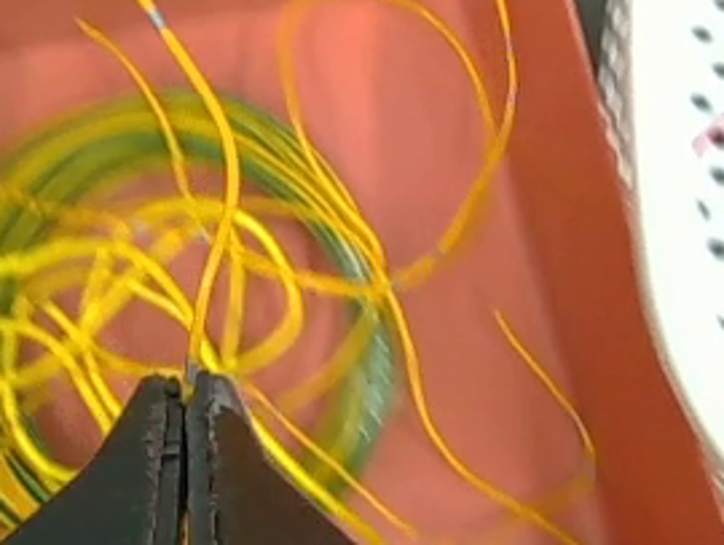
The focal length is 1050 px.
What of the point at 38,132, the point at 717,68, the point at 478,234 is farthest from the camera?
the point at 717,68

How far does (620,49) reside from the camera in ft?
0.78

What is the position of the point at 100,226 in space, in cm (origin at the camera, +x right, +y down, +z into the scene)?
(-7.0, -1.2, 27.3)

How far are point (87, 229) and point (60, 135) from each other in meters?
0.03

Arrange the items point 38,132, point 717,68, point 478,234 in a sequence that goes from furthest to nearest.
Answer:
point 717,68, point 478,234, point 38,132

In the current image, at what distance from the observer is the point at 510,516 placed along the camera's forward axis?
28.1cm

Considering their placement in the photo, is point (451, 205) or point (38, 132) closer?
point (38, 132)

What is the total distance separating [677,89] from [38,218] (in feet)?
0.50

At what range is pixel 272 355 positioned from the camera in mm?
276

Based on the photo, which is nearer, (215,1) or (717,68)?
(215,1)

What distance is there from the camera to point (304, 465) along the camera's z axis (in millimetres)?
268

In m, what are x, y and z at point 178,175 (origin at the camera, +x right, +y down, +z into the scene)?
(-0.048, -0.025, 0.270)

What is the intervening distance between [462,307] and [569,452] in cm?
4.6

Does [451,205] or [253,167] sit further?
[451,205]

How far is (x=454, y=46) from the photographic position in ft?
1.02

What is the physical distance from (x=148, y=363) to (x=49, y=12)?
9.7 cm

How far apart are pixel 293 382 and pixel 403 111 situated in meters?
0.09

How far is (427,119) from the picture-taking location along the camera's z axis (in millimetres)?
304

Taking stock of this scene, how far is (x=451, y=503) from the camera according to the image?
0.915 ft

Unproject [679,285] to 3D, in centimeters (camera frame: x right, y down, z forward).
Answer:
(5.9, 0.2, 21.2)

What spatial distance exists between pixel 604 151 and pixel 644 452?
7.0 cm

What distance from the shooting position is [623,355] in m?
0.26

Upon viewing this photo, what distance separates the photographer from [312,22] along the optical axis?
30.4 cm
